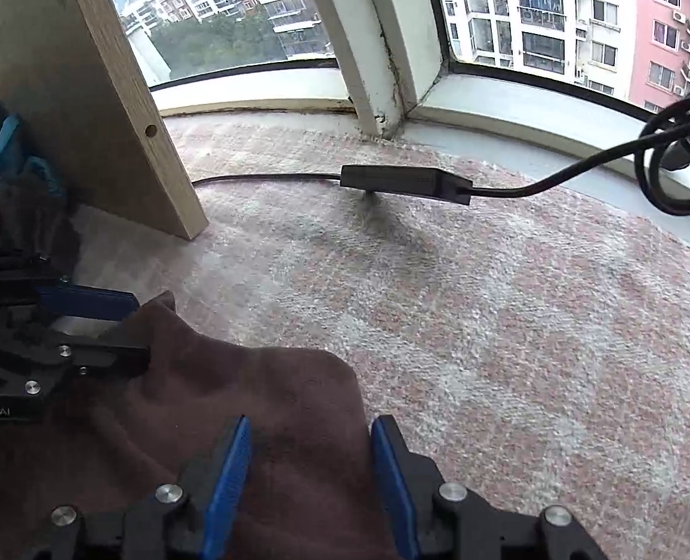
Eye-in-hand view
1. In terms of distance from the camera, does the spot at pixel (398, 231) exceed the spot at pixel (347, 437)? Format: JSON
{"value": true}
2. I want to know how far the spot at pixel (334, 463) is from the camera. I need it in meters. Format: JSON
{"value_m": 0.117}
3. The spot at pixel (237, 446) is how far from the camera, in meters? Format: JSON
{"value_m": 0.092}
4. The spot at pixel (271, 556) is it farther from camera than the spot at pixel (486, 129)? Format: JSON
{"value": false}
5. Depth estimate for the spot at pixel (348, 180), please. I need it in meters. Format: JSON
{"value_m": 0.184}
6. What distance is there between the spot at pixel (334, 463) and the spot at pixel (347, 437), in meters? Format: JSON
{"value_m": 0.010}
